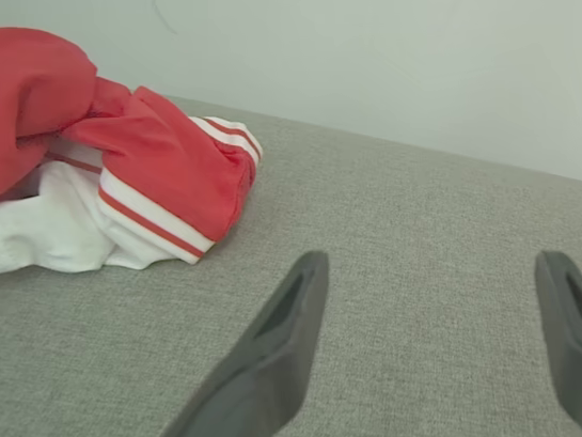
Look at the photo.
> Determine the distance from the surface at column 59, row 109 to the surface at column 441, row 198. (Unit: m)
0.213
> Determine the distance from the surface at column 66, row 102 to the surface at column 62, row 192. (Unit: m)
0.041
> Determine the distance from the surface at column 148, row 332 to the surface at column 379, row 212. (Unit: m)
0.142
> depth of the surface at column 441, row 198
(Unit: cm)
33.4
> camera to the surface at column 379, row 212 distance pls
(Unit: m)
0.310
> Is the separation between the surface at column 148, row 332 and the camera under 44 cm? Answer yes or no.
yes
